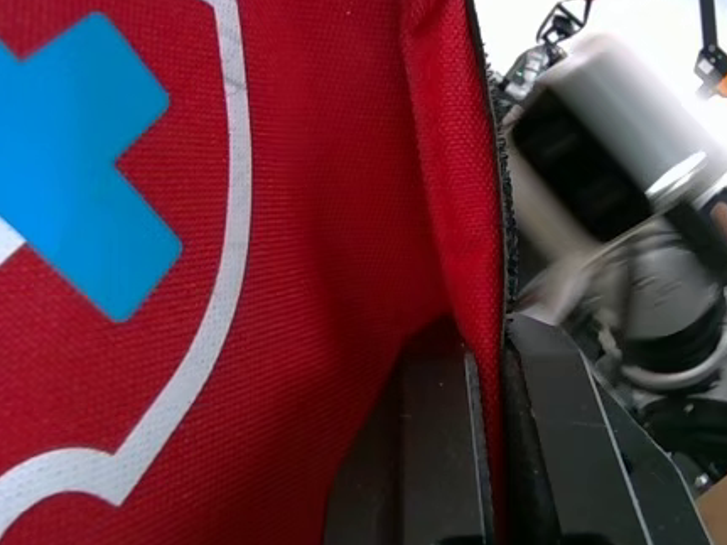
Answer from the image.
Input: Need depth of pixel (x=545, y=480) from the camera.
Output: 62 millimeters
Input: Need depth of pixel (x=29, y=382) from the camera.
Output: 80 millimeters
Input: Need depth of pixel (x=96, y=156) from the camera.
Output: 88 millimeters
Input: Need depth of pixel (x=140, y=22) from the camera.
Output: 94 millimeters
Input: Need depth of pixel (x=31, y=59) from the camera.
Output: 86 millimeters
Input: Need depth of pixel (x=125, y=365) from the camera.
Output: 85 millimeters
